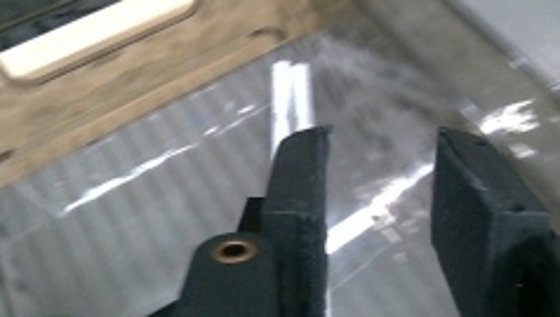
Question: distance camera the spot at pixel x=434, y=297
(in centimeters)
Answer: Roughly 19.5 cm

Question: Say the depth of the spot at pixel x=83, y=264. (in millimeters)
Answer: Roughly 218 mm

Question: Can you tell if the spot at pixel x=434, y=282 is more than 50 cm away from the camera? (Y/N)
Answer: N

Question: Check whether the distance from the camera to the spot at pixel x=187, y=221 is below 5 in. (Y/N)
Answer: N

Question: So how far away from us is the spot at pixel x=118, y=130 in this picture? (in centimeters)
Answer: Roughly 24.6 cm

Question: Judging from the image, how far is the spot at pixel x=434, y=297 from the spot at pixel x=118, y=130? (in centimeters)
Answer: Roughly 15.9 cm

